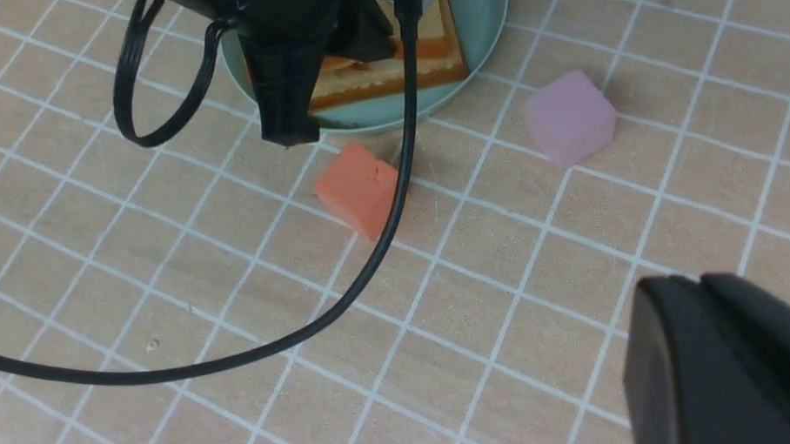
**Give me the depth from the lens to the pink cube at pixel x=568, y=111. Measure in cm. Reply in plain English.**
The distance from the camera to the pink cube at pixel x=568, y=111 is 41.8 cm.

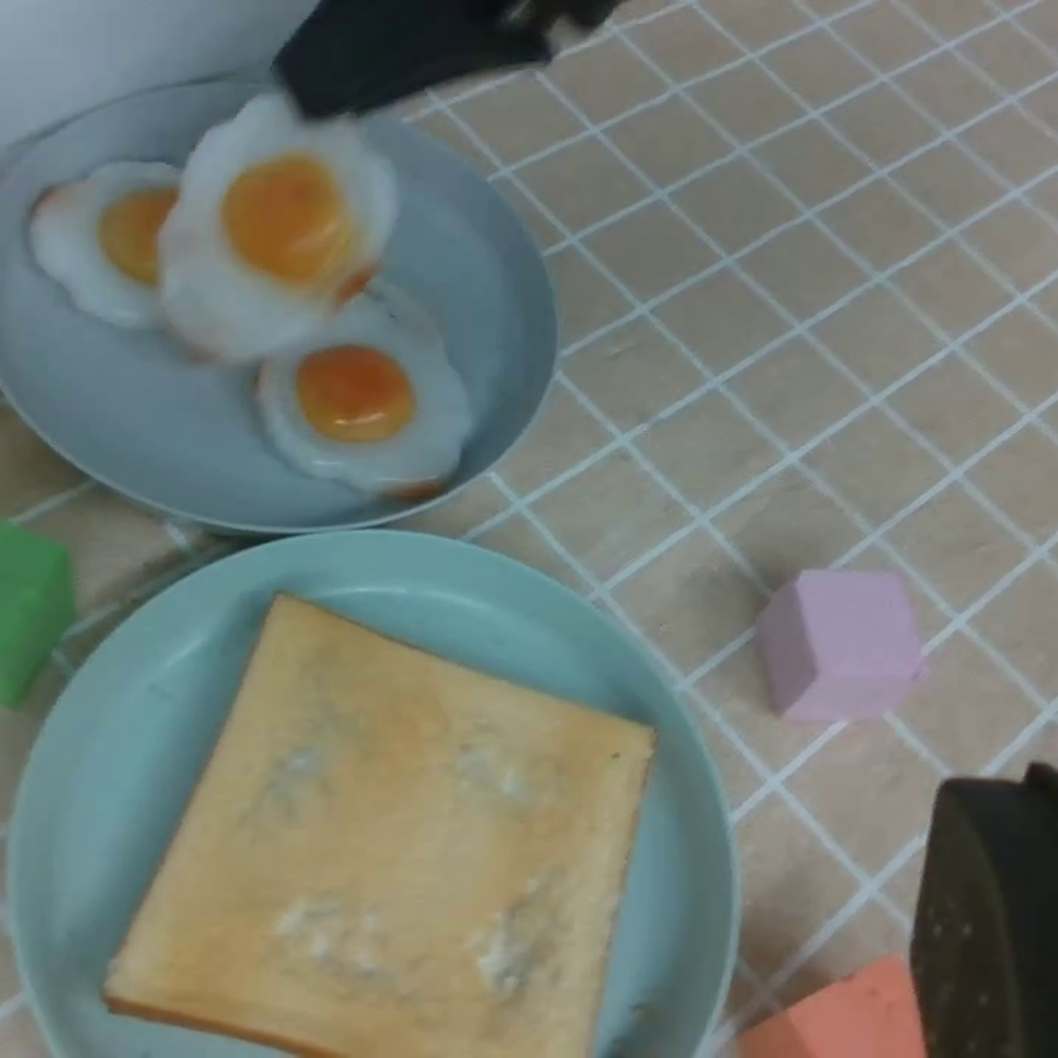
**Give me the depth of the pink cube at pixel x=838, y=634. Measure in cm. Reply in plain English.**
The distance from the camera to the pink cube at pixel x=838, y=634 is 39.1 cm.

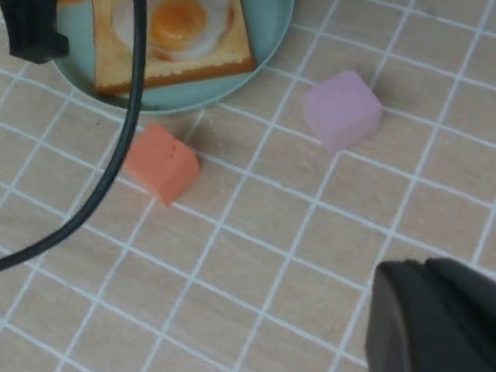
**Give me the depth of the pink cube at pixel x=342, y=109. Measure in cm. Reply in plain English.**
The distance from the camera to the pink cube at pixel x=342, y=109 is 40.4 cm.

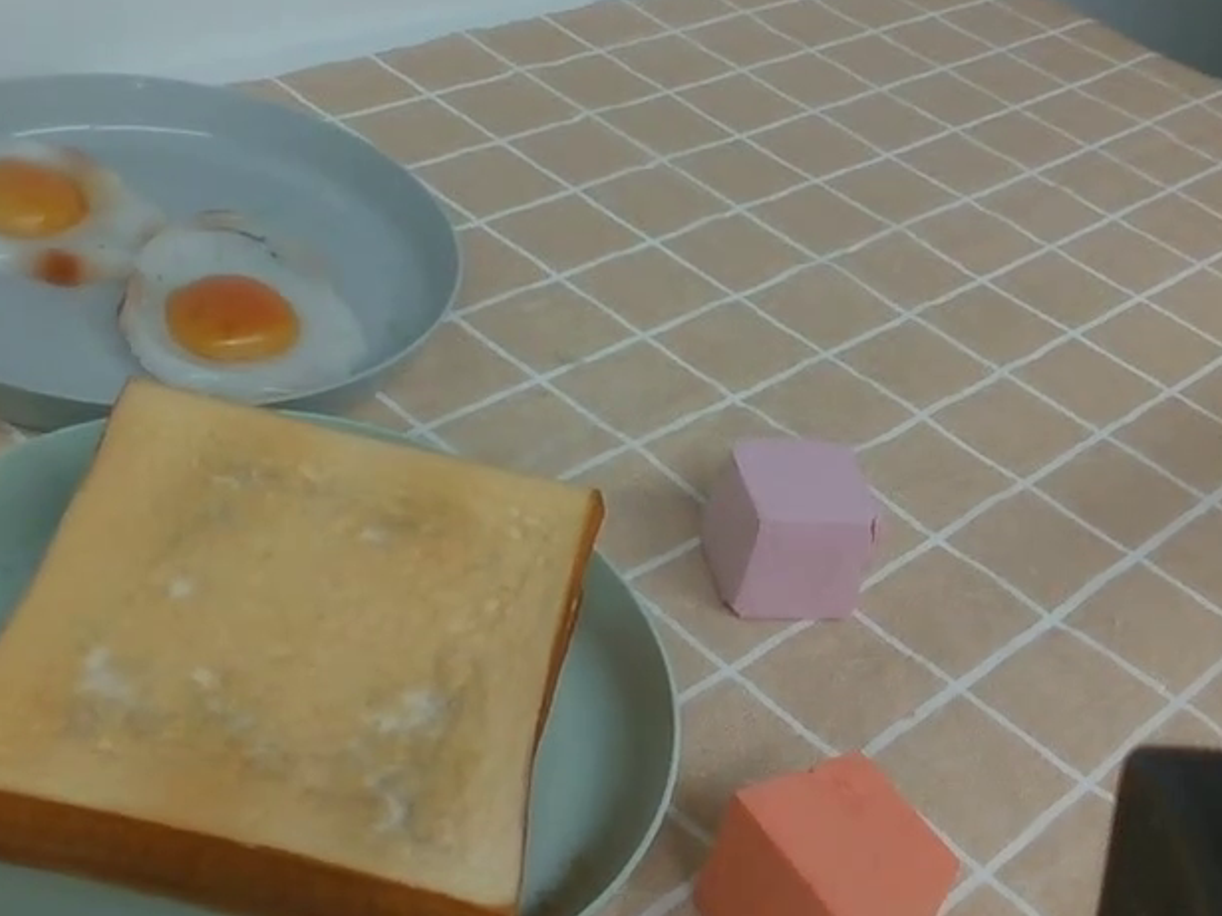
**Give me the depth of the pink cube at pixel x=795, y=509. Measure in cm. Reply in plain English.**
The distance from the camera to the pink cube at pixel x=795, y=509 is 45.9 cm.

